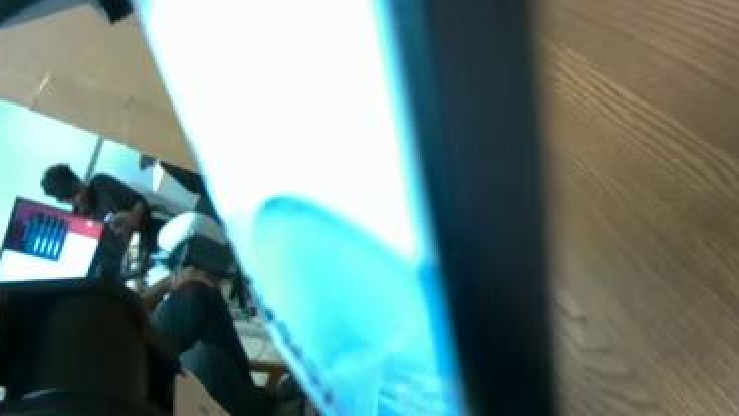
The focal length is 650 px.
Prompt: Tell me if the spot at (37, 49) is nearer to the camera than 100 cm. Write 1 for yes and 0 for no.
Response: 1

Prompt: In this photo, does the spot at (595, 137) lie less than 130 cm from the point the shot was taken from? Write 1 for yes and 0 for no.
Response: 1

Prompt: Would you say the spot at (73, 406) lies more than 11 cm from where the camera is? Write 1 for yes and 0 for no.
Response: 1

Prompt: Looking at this photo, what's the depth of the spot at (197, 252) in centimetres?
Response: about 339.0 cm

Prompt: What is the true 3D distance from the spot at (675, 212) to the spot at (193, 348) in centimetres?
Response: about 179.7 cm

